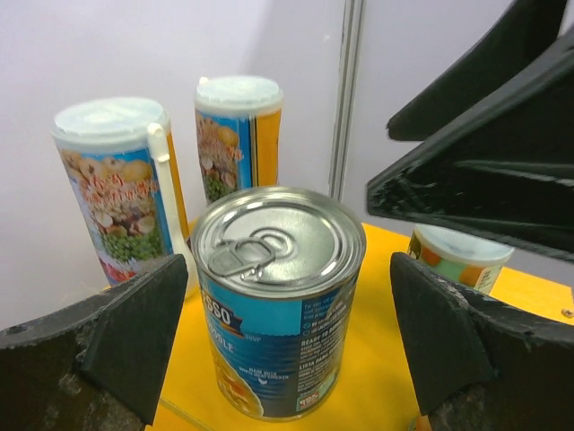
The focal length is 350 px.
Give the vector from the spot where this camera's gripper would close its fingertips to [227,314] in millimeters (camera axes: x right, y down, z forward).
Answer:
(-27, 25, 6)

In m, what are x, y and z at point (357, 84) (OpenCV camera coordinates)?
(0.153, -0.307, 0.823)

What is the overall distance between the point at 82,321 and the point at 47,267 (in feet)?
1.75

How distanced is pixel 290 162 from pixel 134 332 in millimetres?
739

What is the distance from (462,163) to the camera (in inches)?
4.58

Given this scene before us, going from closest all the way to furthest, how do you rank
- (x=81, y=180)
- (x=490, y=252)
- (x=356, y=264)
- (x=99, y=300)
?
(x=99, y=300)
(x=356, y=264)
(x=81, y=180)
(x=490, y=252)

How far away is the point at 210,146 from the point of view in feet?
0.86

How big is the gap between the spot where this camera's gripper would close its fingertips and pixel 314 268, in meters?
0.01

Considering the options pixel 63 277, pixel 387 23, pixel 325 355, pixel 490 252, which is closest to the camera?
pixel 325 355

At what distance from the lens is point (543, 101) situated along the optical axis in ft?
0.32

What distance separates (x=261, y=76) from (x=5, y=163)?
1.365ft

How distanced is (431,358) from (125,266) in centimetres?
20.3

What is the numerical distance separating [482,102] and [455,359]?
0.256 ft

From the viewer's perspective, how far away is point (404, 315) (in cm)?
12.9

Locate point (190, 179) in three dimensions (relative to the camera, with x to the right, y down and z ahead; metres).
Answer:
(-0.182, -0.064, 0.626)

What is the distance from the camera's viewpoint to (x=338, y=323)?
0.17 m

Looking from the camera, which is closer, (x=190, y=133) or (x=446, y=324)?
(x=446, y=324)

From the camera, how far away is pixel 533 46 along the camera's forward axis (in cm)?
17.0

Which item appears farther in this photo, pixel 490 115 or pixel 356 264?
pixel 356 264

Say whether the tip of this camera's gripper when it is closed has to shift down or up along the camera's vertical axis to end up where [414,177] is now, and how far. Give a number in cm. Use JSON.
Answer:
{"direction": "up", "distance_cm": 3.3}

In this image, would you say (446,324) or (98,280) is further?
(98,280)

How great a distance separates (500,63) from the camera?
0.18m

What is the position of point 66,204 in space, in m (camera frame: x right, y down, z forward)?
(-0.319, -0.015, 0.491)

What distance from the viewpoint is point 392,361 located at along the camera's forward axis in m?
0.24

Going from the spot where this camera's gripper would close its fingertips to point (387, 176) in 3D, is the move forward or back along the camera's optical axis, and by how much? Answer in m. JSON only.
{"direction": "back", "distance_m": 0.021}

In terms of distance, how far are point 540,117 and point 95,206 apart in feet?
0.73

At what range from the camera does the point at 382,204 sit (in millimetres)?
133
